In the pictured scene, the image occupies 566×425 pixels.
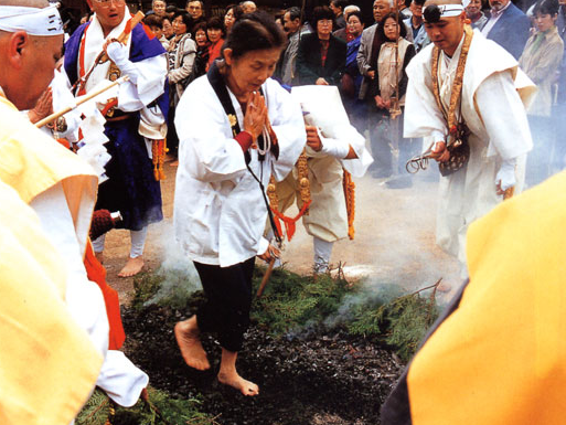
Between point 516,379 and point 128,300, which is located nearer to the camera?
point 516,379

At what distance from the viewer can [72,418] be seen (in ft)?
3.17

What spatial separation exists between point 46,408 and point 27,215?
1.01ft

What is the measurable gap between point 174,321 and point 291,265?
4.08ft

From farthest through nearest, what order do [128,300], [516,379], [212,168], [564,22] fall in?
1. [564,22]
2. [128,300]
3. [212,168]
4. [516,379]

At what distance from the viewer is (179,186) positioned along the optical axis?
3.26 m

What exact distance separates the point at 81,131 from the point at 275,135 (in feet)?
5.42

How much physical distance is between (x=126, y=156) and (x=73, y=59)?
81 cm

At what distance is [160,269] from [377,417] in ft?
7.25

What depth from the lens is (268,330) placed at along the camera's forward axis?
3950 mm

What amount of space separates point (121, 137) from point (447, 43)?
2.44 metres

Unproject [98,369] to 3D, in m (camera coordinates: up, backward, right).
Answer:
(-0.25, -1.00, -0.30)

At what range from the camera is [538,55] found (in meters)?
6.83

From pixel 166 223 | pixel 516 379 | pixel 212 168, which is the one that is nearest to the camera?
pixel 516 379

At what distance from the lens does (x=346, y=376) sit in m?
3.47

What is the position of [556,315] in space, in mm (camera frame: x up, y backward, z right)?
(-138, -856, 369)

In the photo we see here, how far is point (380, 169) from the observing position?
8033 millimetres

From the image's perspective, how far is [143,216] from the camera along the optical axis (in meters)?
4.96

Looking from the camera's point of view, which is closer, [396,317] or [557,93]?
[396,317]

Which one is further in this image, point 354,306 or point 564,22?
point 564,22

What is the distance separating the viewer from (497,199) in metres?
4.11

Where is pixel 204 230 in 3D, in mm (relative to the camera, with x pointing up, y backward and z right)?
(-89, -3151, -393)

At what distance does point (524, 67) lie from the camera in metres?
6.95
